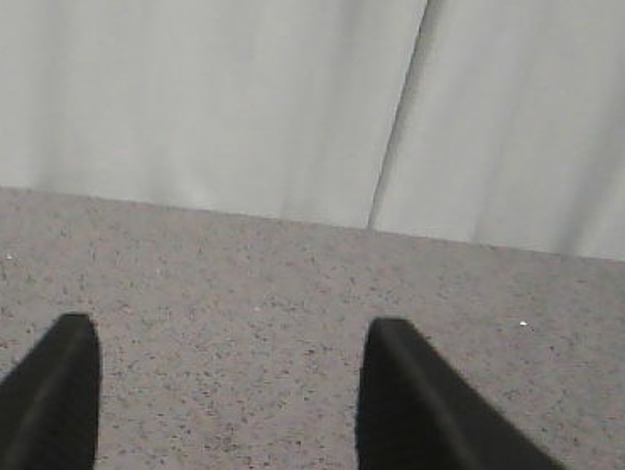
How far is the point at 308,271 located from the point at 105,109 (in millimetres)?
184

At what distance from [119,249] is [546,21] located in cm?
34.8

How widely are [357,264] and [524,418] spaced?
156 millimetres

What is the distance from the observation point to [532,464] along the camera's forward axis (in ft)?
0.279

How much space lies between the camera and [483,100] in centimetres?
63.0

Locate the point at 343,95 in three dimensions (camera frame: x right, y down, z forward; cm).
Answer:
(2.3, -10.2, 60.8)

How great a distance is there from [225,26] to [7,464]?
50.9cm

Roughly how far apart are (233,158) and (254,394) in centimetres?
20.7

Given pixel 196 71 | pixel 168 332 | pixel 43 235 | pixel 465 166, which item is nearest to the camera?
pixel 168 332

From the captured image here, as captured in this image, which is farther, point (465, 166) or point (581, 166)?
point (581, 166)

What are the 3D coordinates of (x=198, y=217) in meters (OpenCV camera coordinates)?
(-0.083, -0.012, 0.604)

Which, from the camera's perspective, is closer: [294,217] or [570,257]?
[294,217]

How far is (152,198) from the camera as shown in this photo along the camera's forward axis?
605 mm

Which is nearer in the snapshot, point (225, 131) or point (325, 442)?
point (325, 442)

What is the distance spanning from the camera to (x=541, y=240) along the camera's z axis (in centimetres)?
72.7

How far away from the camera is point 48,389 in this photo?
8.8 cm

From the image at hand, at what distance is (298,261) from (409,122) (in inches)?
5.38

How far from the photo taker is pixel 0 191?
555mm

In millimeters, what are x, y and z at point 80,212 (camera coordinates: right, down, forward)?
(-159, -15, 561)

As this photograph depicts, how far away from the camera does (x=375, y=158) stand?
2.085ft

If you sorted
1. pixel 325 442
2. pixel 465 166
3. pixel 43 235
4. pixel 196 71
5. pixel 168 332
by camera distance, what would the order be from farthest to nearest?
pixel 465 166 → pixel 196 71 → pixel 43 235 → pixel 168 332 → pixel 325 442

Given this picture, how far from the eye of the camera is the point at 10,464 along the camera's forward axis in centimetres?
7.5

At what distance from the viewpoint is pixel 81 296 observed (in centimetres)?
48.3
